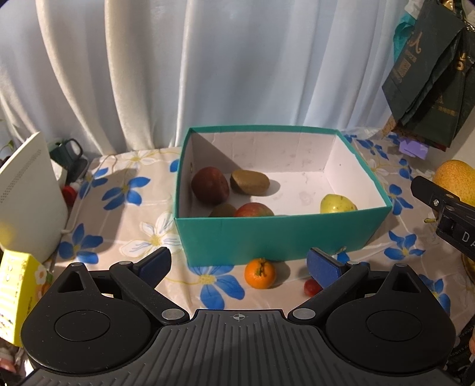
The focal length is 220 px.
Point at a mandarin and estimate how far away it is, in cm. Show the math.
Position in the image: (260, 273)
Endpoints: (243, 274), (276, 274)
Size in the image = 276 - 243 = 33 px
True size ≈ 4.1 cm
Distance = focal length × true size / size in the image = 220 × 4.1 / 33 = 27.3 cm
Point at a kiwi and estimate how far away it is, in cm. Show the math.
Position in the image: (250, 182)
Endpoints: (230, 179), (269, 186)
Size in the image = √((269 - 230)² + (186 - 179)²) = 40 px
True size ≈ 7.0 cm
Distance = focal length × true size / size in the image = 220 × 7.0 / 40 = 38.5 cm
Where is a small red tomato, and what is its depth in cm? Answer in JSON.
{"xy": [310, 287], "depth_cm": 26.3}
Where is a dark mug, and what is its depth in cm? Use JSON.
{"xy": [67, 150], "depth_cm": 41.2}
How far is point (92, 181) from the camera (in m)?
0.419
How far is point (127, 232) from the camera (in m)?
0.334
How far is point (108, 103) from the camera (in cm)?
40.9
